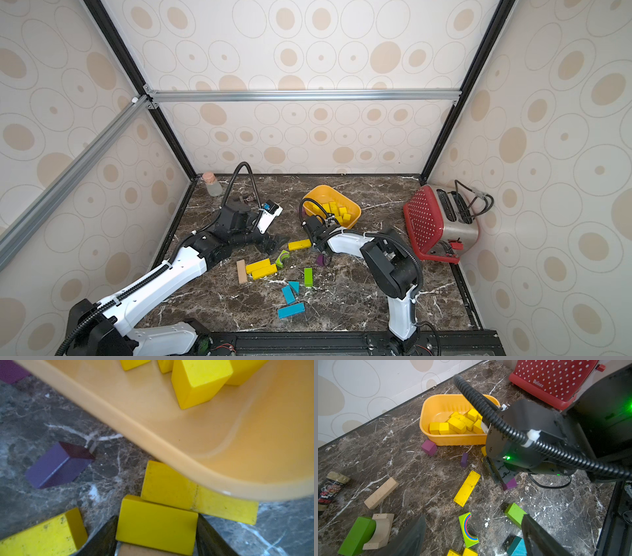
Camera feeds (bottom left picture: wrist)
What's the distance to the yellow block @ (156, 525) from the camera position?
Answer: 8.3 centimeters.
